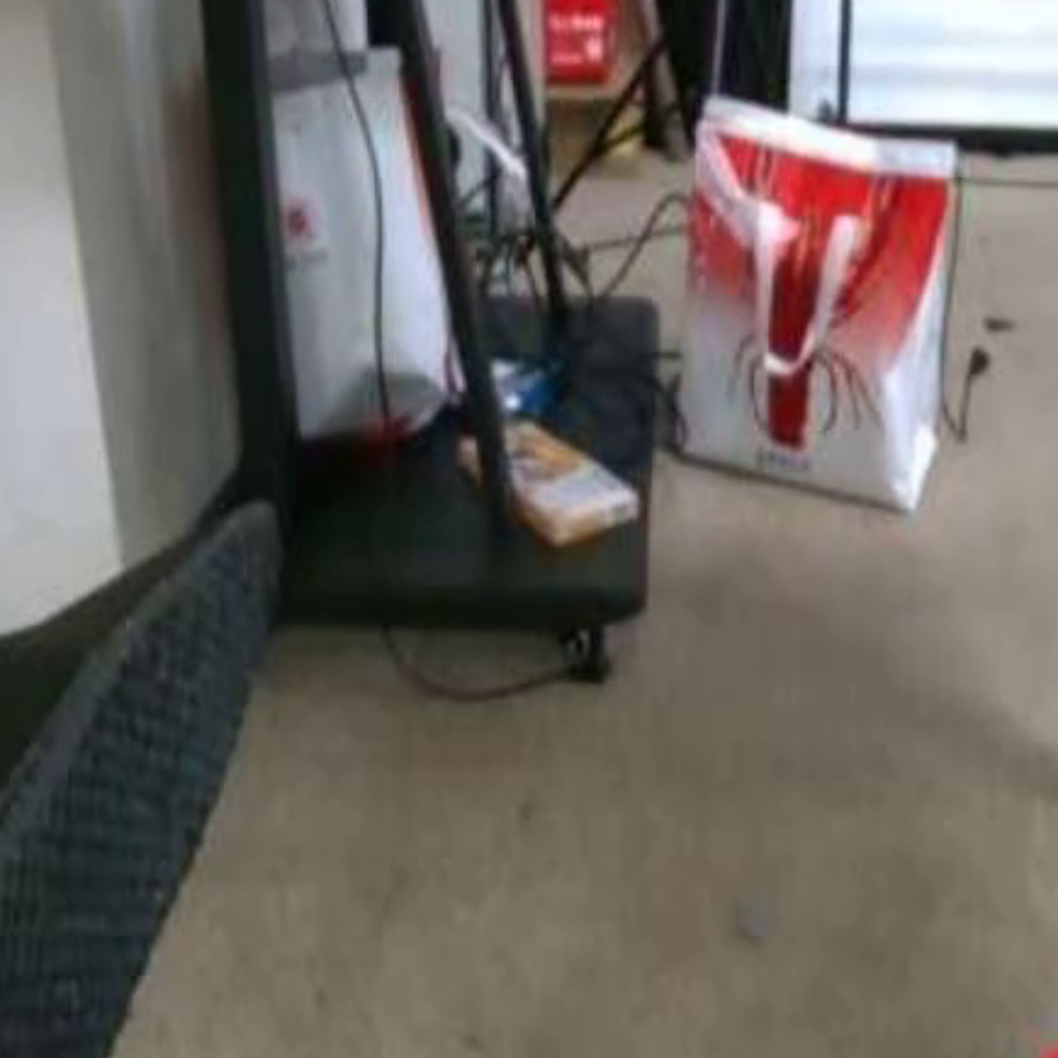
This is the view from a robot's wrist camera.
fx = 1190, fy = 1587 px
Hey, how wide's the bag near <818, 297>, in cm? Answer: 29.4 centimetres
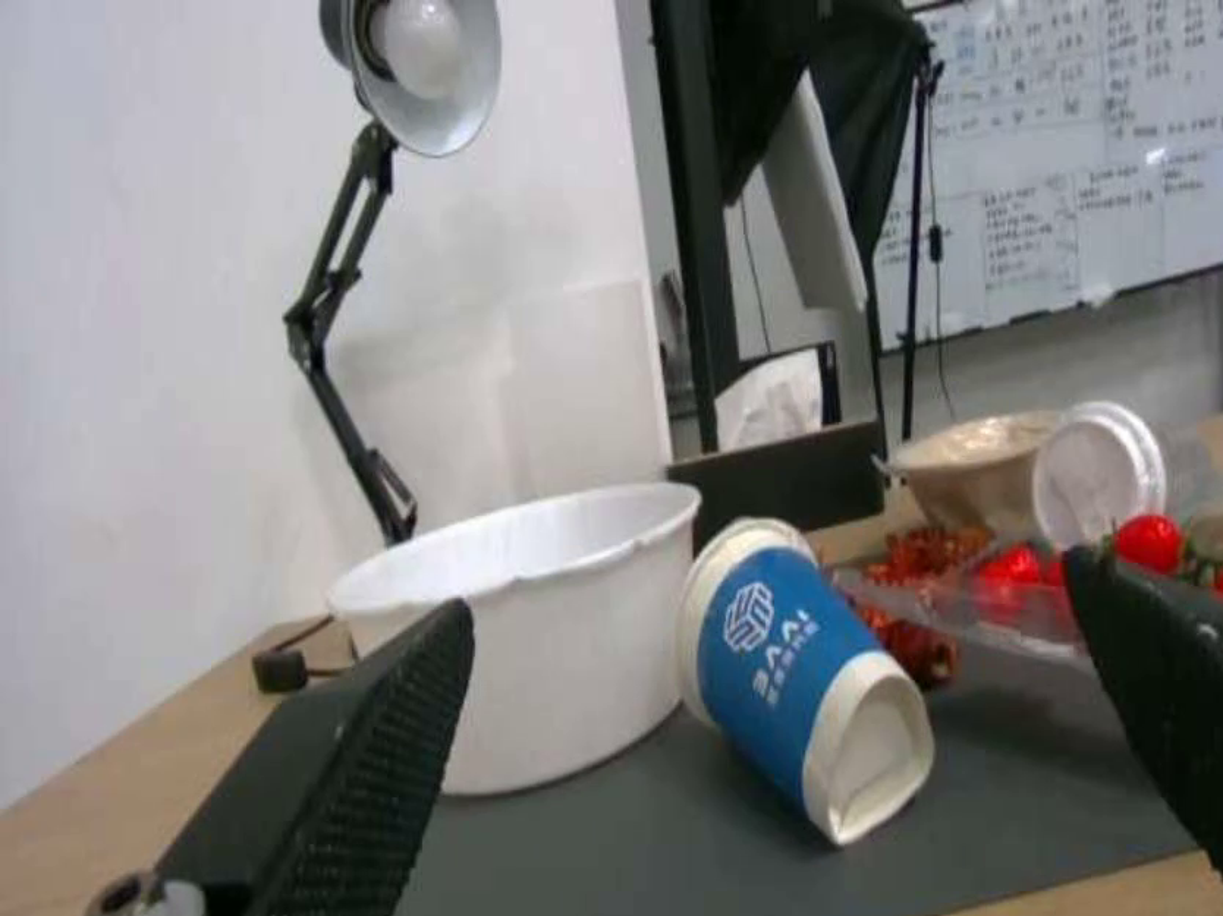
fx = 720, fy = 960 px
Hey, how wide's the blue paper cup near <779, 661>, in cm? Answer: 7.5 centimetres
